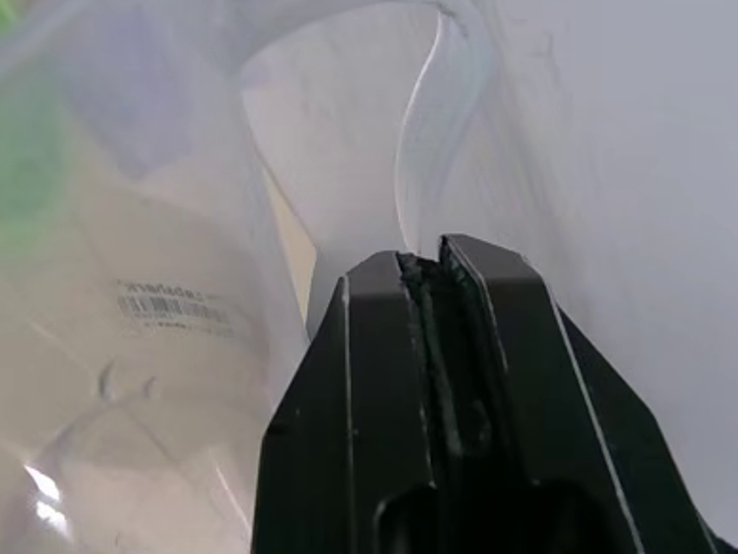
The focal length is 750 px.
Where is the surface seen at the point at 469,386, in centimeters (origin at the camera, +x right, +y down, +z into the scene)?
(0.9, 1.0, 6.5)

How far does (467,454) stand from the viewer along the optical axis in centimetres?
5.9

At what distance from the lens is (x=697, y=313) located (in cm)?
84.7

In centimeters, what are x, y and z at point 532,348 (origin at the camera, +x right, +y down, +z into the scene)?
(1.4, 0.6, 6.4)

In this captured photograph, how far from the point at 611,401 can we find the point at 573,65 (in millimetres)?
684

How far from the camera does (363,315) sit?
0.225 ft

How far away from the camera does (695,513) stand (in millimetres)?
55

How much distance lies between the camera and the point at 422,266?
0.079 meters

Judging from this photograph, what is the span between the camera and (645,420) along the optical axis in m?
0.060

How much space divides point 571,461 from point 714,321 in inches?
34.43

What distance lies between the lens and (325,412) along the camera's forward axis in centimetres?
6.1

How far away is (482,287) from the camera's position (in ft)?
0.227

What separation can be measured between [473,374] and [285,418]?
17mm

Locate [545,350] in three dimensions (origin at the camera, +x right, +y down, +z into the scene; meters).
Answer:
(0.015, 0.006, 0.064)

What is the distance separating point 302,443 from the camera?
0.193 ft
